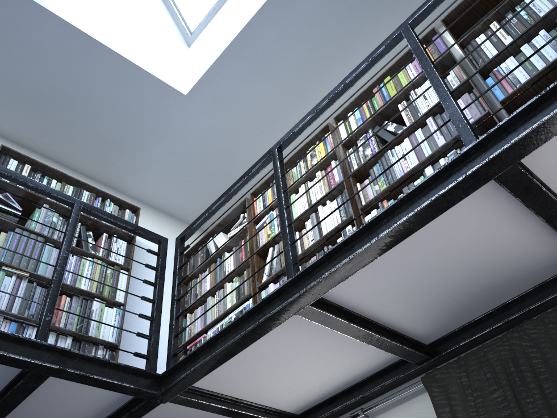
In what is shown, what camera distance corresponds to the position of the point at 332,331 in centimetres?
221

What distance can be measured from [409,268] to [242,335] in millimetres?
699

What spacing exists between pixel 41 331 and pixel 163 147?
207 cm

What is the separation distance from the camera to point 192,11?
13.1ft

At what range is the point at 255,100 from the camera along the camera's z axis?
3.70 meters

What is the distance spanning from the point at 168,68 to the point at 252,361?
7.51 ft

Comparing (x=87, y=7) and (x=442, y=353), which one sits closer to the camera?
(x=442, y=353)

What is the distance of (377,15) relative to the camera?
130 inches

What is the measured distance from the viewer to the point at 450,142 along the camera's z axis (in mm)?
2509

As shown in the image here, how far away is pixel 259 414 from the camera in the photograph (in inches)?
105

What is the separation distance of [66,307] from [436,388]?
2114 millimetres

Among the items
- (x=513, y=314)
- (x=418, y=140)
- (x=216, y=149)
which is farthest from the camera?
(x=216, y=149)

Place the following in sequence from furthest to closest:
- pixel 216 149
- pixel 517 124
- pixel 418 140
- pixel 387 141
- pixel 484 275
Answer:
pixel 216 149 > pixel 387 141 > pixel 418 140 > pixel 484 275 > pixel 517 124

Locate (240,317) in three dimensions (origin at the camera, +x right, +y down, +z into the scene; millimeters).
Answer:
(-155, 442, 2069)

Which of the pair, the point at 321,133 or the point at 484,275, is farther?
the point at 321,133

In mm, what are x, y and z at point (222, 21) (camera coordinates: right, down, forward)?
(-418, -1391, 3693)

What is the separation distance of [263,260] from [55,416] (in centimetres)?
151

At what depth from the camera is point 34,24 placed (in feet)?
10.3

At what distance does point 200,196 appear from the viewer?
436 cm

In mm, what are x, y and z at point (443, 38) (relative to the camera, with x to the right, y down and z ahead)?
(957, -988, 2879)

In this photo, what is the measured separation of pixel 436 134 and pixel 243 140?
174 centimetres

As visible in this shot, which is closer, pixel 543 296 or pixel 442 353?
pixel 543 296

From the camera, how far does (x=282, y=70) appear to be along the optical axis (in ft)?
11.6
